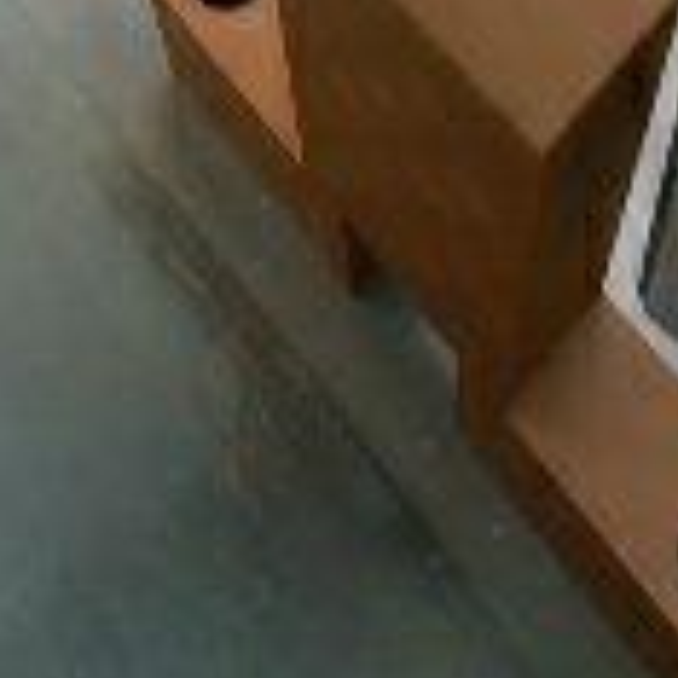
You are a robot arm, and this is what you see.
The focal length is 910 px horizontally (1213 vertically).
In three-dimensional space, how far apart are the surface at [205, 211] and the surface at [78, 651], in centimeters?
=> around 8.7 centimeters
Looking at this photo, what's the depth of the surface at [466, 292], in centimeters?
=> around 15.7 centimeters
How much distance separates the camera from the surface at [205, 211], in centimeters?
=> around 23.2 centimeters
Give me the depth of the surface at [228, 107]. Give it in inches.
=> around 8.7 inches
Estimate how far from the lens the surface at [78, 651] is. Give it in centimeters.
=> around 18.2 centimeters
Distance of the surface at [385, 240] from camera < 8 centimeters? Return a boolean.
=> false
